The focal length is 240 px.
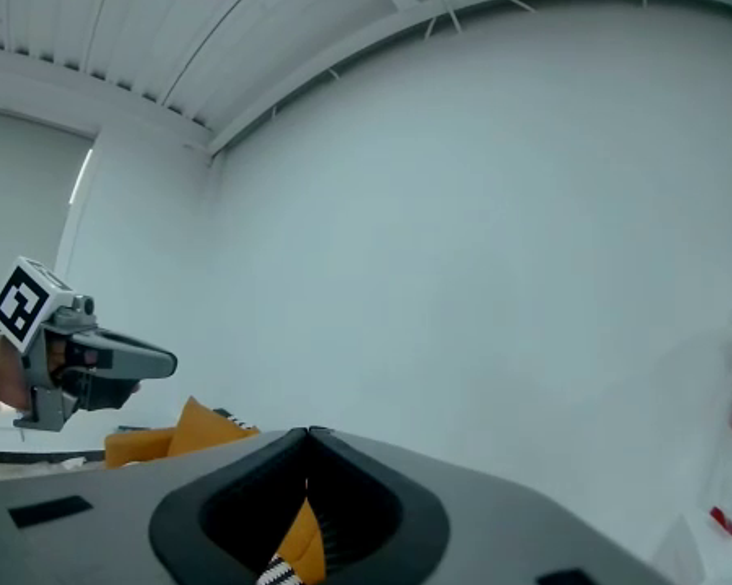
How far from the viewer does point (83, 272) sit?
3.297 ft

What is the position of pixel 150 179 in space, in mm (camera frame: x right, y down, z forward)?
(-1697, -974, 1434)

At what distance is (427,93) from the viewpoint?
0.983 meters

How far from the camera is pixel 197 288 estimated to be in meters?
1.705

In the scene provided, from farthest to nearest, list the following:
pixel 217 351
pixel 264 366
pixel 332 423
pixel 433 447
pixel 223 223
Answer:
pixel 223 223 > pixel 217 351 > pixel 264 366 > pixel 332 423 > pixel 433 447

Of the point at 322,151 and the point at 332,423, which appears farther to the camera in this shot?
the point at 322,151

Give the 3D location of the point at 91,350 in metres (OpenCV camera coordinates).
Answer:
(-0.238, 0.050, 0.131)

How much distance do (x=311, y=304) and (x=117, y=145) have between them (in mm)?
2090

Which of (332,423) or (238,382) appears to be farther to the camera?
(238,382)

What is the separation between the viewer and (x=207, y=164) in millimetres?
1899

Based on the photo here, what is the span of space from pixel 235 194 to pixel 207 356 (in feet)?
4.149

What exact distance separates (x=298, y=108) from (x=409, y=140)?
1.047m

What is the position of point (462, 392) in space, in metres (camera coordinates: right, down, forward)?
(0.300, 0.295, 0.712)

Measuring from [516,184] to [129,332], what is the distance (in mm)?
2338

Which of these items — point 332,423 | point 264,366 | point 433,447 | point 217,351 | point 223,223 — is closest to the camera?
point 433,447

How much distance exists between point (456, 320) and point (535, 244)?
33.5 centimetres

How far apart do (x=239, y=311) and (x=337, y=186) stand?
90.5 cm

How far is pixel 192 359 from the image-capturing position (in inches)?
61.24

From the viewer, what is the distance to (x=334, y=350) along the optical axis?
0.965 metres

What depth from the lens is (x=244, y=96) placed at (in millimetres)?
1531

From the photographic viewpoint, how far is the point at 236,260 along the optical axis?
1461mm

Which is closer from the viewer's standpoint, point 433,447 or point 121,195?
point 433,447

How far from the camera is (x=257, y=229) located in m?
1.400
